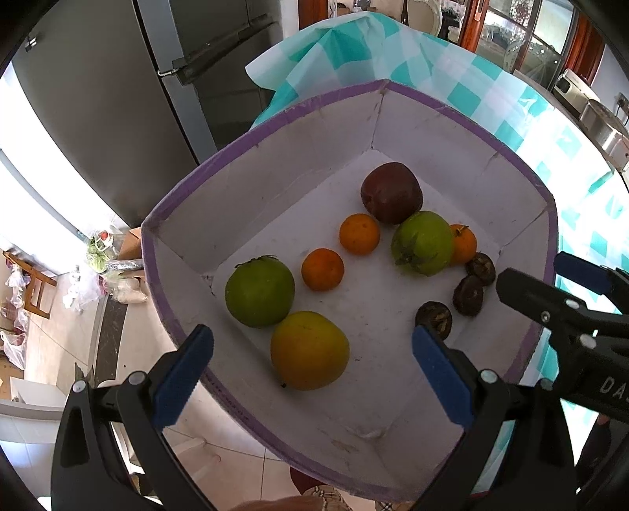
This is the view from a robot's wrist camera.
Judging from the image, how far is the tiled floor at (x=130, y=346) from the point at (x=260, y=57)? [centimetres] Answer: About 119.1 centimeters
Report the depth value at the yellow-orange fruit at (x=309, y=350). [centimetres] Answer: About 15.8 centimeters
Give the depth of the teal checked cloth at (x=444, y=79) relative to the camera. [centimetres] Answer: About 30.1 centimeters
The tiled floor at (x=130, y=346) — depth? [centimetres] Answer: About 83.2 centimeters
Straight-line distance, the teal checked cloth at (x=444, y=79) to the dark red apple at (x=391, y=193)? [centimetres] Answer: About 32.2 centimeters
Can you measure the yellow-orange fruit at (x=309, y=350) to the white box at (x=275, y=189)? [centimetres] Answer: About 15.8 centimeters
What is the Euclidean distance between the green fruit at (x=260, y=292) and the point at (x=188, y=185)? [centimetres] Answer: About 9.6 centimeters
